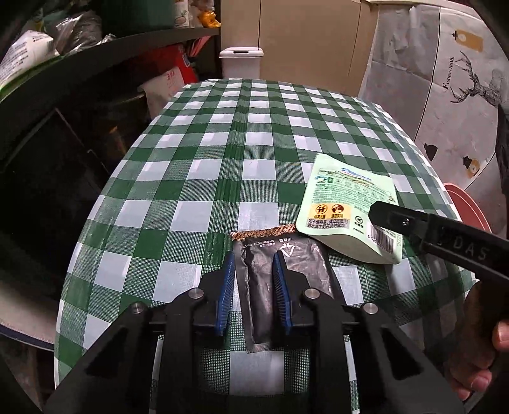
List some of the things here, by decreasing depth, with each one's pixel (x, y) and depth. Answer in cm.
1. white plastic bin: [237, 62], 68.5 cm
2. red bag: [155, 63], 42.9 cm
3. white plastic package: [158, 90], 38.0 cm
4. light green pouch: [339, 196], 15.2 cm
5. black plastic pouch: [254, 252], 13.5 cm

